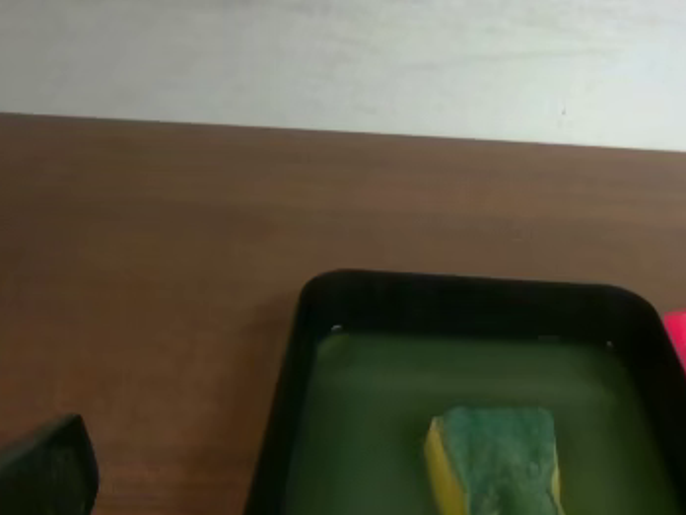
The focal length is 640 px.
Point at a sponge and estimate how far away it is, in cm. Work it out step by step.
Location: (487, 444)
Endpoints: (438, 507), (559, 482)
Span in the image = sqrt((559 - 438)^2 + (507 - 482)^2) = 124 px
Physical span ≈ 5.0 cm
Depth = focal length * physical span / span in the image = 640 * 5.0 / 124 = 25.8 cm
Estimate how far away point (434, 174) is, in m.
0.557
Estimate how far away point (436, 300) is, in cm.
35.6
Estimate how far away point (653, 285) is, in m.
0.430
